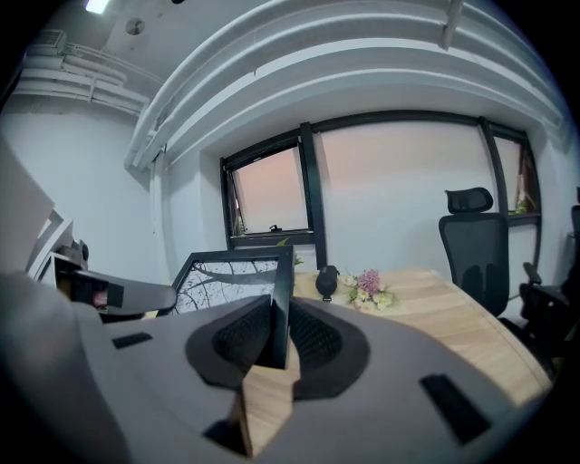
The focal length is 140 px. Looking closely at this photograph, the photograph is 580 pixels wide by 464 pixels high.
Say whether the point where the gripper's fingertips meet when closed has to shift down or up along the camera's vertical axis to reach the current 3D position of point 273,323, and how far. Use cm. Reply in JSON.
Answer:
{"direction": "down", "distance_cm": 2.3}

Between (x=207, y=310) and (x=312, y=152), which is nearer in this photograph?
(x=207, y=310)

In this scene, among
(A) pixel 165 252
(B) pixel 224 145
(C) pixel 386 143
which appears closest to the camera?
(C) pixel 386 143

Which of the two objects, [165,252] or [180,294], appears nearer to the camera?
[180,294]

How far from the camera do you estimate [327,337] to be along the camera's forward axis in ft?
0.203

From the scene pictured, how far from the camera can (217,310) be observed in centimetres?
7.4

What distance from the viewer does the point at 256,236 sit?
1234 millimetres

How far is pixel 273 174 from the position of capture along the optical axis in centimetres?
119.4

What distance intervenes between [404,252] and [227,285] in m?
1.148

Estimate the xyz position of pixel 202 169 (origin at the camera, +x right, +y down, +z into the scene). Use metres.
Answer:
(-0.740, -0.570, 1.072)

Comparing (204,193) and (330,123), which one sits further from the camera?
(204,193)

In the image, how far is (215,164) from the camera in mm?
1202

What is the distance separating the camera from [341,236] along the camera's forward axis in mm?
970

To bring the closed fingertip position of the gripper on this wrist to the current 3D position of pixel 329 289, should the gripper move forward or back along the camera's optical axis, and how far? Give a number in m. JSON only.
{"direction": "forward", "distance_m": 0.259}

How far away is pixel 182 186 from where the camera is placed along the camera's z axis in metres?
1.192

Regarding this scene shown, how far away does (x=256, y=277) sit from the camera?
0.132m

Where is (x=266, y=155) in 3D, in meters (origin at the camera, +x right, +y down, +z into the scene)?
(-0.150, -0.664, 1.094)

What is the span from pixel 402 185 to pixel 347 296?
3.018 ft

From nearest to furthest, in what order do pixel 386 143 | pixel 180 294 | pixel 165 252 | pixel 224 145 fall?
pixel 180 294 < pixel 386 143 < pixel 224 145 < pixel 165 252

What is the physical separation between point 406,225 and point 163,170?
7.808 ft

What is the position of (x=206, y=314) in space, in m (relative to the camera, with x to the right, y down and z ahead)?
(-0.046, 0.049, 0.067)

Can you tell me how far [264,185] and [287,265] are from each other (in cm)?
123.7

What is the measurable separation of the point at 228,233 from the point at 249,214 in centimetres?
28.8

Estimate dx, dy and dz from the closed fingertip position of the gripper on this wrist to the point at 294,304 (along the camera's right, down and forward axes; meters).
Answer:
(0.015, 0.005, -0.007)

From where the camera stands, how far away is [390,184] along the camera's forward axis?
31.61 inches

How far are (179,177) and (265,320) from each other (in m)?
1.711

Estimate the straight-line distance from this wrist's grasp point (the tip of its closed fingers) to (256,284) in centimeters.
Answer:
2.9
